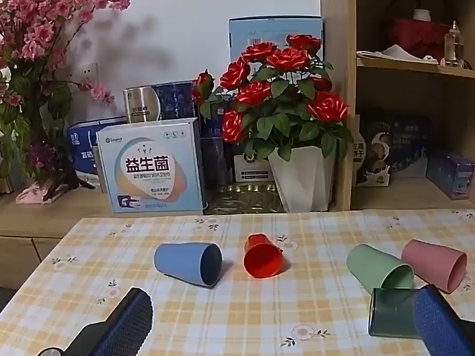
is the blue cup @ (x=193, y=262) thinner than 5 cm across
No.

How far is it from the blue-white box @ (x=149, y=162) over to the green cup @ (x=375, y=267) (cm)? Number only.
61.3

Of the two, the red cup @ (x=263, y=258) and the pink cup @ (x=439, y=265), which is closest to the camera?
pink cup

